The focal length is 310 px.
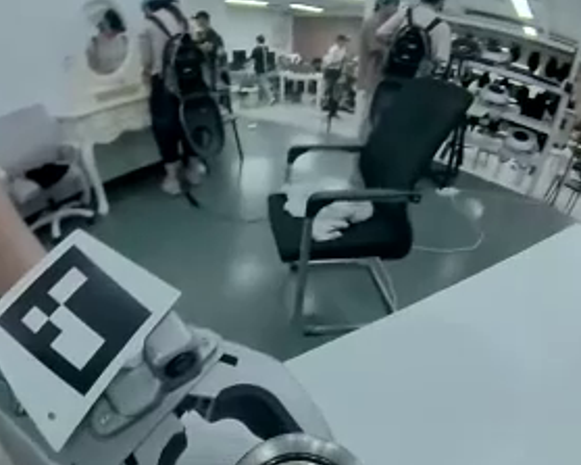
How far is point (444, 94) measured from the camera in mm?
953

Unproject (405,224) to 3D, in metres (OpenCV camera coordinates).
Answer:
(0.409, -0.041, 1.114)

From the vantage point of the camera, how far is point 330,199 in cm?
89.7

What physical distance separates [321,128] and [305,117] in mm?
331

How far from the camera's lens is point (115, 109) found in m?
2.446

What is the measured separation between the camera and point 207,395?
14.6 centimetres

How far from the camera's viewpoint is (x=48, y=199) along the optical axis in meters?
2.299

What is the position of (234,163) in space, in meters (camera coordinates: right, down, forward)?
(-0.544, -0.682, 3.149)

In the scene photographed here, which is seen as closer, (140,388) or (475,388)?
(140,388)

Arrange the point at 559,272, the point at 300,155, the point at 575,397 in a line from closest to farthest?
1. the point at 575,397
2. the point at 559,272
3. the point at 300,155

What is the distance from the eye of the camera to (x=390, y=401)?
282 mm

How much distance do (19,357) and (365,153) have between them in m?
1.360

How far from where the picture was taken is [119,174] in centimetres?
279.8

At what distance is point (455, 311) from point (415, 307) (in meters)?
0.060

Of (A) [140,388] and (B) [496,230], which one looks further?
(B) [496,230]

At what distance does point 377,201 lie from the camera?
0.939m

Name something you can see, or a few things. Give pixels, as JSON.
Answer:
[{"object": "black office chair", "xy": [373, 188]}]

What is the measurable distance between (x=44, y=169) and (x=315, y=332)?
2.411 meters
